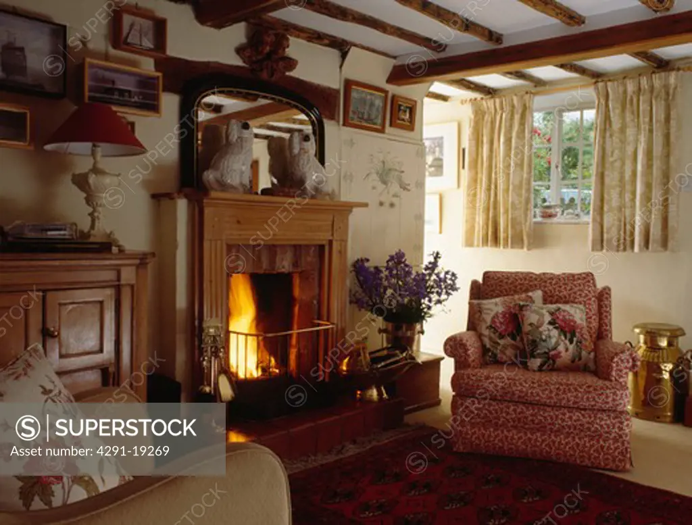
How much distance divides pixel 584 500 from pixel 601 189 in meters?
2.60

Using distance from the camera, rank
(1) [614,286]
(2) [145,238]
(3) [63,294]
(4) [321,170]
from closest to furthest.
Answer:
(3) [63,294]
(2) [145,238]
(4) [321,170]
(1) [614,286]

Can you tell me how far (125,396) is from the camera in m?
1.57

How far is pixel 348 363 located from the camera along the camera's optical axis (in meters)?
3.84

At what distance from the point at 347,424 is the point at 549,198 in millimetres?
2715

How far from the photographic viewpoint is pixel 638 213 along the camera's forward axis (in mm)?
4574

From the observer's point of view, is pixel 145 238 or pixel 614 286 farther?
pixel 614 286

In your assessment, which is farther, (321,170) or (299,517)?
(321,170)

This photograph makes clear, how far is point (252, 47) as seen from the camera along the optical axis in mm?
3549

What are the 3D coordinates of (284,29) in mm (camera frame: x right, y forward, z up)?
(-347, 3674, 1308)

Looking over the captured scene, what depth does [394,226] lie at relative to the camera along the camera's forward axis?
455 centimetres

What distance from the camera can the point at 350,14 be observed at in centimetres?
353

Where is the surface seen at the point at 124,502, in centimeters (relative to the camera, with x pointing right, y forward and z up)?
(-28, 84, -31)

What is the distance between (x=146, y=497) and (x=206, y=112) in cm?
280

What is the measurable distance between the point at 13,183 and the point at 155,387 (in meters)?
1.11

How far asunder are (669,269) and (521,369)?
1792 mm

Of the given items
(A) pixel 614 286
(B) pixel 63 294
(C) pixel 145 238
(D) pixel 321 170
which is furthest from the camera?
(A) pixel 614 286

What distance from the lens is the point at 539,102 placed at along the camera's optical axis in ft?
17.3

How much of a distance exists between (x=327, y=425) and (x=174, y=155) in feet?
5.31

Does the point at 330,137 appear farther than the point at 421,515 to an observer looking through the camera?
Yes

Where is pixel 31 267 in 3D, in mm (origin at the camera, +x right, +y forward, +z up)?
(-1107, 2305, -17)

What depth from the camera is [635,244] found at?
15.0ft

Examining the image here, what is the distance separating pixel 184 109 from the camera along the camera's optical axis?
3.29 m
